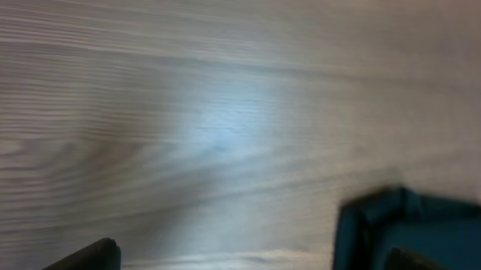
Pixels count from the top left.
From where the picture was taken, the fabric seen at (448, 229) is about 33.1 centimeters away.
To line the gripper up with the fabric, it needs to move 23.2 centimeters to the right.
